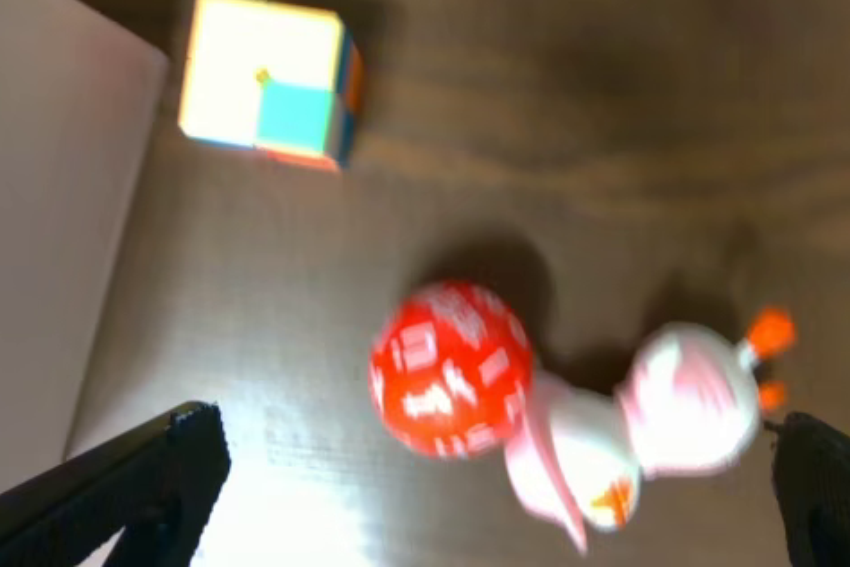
Input: In a horizontally flipped copy of this photo, which side would the colourful cube seen at (271, 88) be on compared with the red ball, right or left?
Output: right
Input: In standard pixel coordinates, does the colourful cube seen at (271, 88) have a larger x-coordinate than the red ball?
Output: no
